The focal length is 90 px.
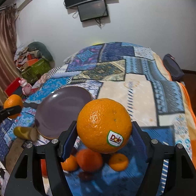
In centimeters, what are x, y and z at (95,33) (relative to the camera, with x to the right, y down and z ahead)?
(-4.8, -96.6, 114.6)

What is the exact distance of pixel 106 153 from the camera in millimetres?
93

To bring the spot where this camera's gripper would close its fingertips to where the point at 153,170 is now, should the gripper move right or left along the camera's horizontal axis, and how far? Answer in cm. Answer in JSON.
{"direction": "right", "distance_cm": 2.5}

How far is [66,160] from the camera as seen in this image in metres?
0.133

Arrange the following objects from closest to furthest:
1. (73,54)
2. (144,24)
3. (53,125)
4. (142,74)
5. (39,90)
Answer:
(53,125)
(142,74)
(39,90)
(73,54)
(144,24)

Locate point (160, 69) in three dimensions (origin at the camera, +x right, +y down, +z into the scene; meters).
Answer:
(0.328, -0.152, 0.394)

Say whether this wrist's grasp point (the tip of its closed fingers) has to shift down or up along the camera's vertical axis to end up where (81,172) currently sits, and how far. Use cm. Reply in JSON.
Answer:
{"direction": "down", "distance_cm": 9.5}

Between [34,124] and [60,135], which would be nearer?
[60,135]

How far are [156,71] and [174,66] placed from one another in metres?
1.090

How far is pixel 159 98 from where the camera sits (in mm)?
199

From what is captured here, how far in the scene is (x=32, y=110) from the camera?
0.304m

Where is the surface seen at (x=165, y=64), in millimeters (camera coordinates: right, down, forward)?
(1058, -543, 1128)

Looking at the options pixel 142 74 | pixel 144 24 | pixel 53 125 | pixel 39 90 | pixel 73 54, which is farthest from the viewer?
pixel 144 24

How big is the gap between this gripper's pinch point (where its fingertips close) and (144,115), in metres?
0.119

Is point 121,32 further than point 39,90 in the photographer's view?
Yes

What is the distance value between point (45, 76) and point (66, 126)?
38.87 inches

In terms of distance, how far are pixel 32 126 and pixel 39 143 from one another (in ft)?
0.266

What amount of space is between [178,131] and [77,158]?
214mm

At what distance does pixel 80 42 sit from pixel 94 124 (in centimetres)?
152.5

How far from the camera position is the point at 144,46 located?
3.727 feet

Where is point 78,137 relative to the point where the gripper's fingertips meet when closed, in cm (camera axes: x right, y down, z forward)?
(-5.6, 5.2, 7.0)

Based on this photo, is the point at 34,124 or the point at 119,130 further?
the point at 34,124

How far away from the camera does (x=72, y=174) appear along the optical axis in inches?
5.11

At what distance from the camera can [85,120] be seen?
0.095m

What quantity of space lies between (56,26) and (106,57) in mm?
1339

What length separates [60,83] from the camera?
42.8cm

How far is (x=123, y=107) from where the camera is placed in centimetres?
10.8
